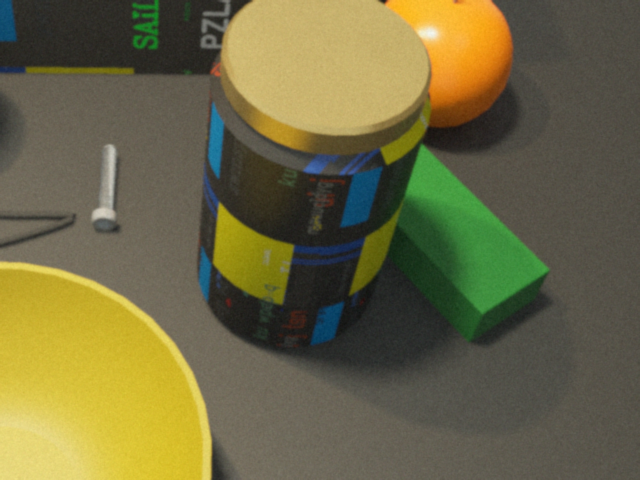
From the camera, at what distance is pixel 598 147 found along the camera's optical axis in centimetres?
60.0

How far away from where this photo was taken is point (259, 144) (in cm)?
38.4

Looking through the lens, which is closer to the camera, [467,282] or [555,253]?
[467,282]

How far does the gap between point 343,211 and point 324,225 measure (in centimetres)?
1.1

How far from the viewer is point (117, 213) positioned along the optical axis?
523 mm

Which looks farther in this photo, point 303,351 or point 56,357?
point 303,351

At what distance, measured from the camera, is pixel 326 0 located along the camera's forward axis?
1.352ft

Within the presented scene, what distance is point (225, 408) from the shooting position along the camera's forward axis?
466 mm

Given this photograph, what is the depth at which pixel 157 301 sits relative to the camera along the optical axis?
495mm

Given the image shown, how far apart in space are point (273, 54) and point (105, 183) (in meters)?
0.167

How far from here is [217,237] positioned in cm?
44.5

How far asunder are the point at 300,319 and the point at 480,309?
8.8 cm

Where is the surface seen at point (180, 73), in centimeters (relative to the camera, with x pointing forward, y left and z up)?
(58.7, 8.0, 9.6)

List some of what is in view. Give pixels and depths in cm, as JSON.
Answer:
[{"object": "bolt", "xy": [106, 191], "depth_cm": 51.8}]

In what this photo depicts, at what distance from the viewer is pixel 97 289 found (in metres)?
0.430

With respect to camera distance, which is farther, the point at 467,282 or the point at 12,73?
the point at 12,73

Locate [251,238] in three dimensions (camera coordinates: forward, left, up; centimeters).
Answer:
(42.5, 2.9, 0.1)

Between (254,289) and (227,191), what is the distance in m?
0.055
